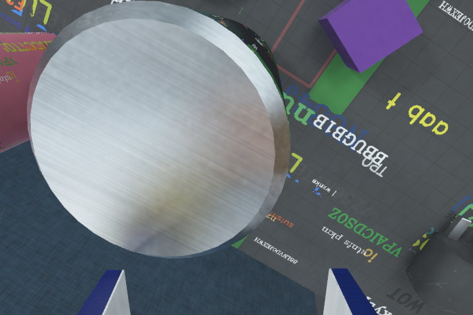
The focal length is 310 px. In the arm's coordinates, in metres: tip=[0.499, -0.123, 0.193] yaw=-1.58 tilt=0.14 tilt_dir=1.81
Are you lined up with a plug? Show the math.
Plug: at (460, 271)
Where the gripper would land: (247, 169)
Offset right in the picture: about 0.119 m
Offset up in the picture: about -0.040 m
Picture right, in the arm's axes = (cos(yaw), sin(yaw)) = (cos(-1.58), sin(-1.58)) = (-0.009, -1.000)
Picture up, in the arm's axes = (-sin(yaw), cos(yaw)) = (1.000, -0.009)
Move = offset right * picture right + offset up * picture up = 0.119 * (-0.009, -1.000) + (-0.040) * (1.000, -0.009) = (-0.041, -0.119) m
New position = tip + move = (0.499, -0.123) + (-0.041, -0.119) = (0.458, -0.242) m
Length of the move = sqrt((-0.041)^2 + (-0.119)^2) = 0.126 m
Lined up (within 0.02 m)? 0.126 >= 0.02, so no
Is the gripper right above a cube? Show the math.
Cube: at (369, 30)
Where the gripper would land: (247, 169)
Offset right in the picture: about 0.053 m
Offset up in the picture: about 0.082 m
Picture right, in the arm's axes = (cos(yaw), sin(yaw)) = (cos(-1.58), sin(-1.58)) = (-0.009, -1.000)
Picture up, in the arm's axes = (-sin(yaw), cos(yaw)) = (1.000, -0.009)
Move = offset right * picture right + offset up * picture up = 0.053 * (-0.009, -1.000) + 0.082 * (1.000, -0.009) = (0.082, -0.054) m
New position = tip + move = (0.499, -0.123) + (0.082, -0.054) = (0.581, -0.177) m
Length of the move = sqrt(0.082^2 + (-0.054)^2) = 0.098 m
Lined up (within 0.02 m)? 0.098 >= 0.02, so no
